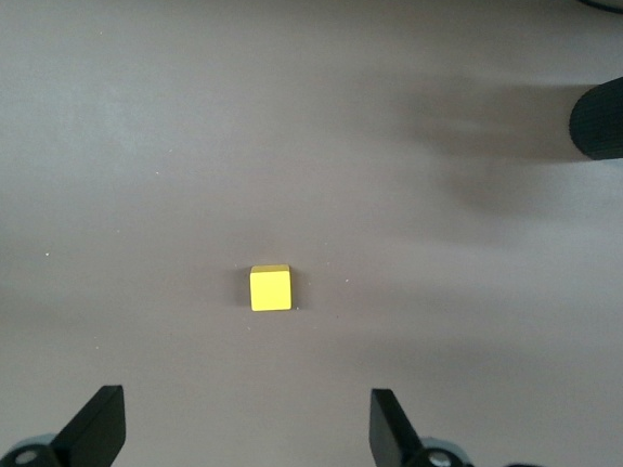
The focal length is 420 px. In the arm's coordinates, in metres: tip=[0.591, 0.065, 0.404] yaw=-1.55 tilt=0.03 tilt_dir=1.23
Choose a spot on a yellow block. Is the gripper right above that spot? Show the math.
Yellow block: at (270, 280)
Going straight down, the gripper lands at: (277, 259)
Error right in the picture: about -0.007 m
Error up in the picture: about -0.020 m
Picture right, in the arm's axes = (cos(yaw), sin(yaw)) = (cos(-1.55), sin(-1.55)) = (0.021, -1.000)
Picture up, in the arm's axes = (-sin(yaw), cos(yaw)) = (1.000, 0.021)
Move = error right * picture right + error up * picture up = -0.007 * (0.021, -1.000) + (-0.020) * (1.000, 0.021) = (-0.020, 0.007) m
Goal = tip + move = (0.591, 0.065) + (-0.020, 0.007) = (0.571, 0.072) m
Distance to move = sqrt((-0.020)^2 + 0.007^2) = 0.021 m
Lined up (within 0.02 m)? 0.021 >= 0.02, so no
